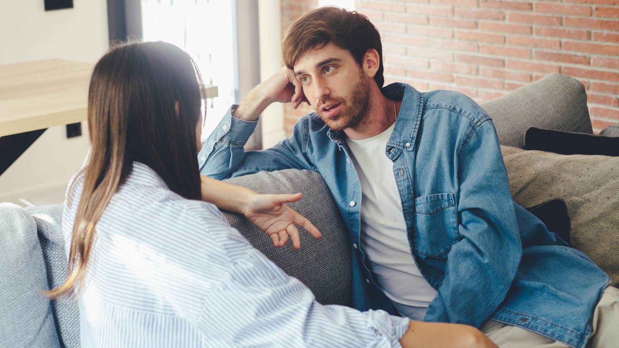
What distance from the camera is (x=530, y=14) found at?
3.70 metres

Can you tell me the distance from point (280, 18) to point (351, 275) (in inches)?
141

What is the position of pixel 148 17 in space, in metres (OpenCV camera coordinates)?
(-1.06, -1.03, 3.99)

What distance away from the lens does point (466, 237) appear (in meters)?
1.45

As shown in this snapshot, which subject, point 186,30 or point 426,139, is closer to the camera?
point 426,139

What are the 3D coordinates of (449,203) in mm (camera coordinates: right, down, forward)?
(346, 74, 1506)

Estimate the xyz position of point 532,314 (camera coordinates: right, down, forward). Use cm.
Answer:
(50, 32, 138)

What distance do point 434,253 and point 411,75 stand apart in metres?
2.89

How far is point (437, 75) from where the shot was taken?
4145mm

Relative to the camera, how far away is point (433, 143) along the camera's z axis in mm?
1559

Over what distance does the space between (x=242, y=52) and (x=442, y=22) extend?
151 centimetres

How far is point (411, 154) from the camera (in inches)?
62.1

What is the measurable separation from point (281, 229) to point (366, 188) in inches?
16.3

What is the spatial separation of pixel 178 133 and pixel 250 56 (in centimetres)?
379

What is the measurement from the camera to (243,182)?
1.53m

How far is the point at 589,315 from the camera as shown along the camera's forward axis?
135 cm

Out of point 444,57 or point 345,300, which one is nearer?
point 345,300

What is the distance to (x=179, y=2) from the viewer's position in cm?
421

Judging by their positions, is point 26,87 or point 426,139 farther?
point 26,87

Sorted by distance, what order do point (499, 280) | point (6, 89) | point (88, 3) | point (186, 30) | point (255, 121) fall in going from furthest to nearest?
1. point (186, 30)
2. point (88, 3)
3. point (6, 89)
4. point (255, 121)
5. point (499, 280)

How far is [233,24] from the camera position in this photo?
4578mm

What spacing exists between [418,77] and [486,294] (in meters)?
2.99

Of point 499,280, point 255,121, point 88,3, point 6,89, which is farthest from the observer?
point 88,3
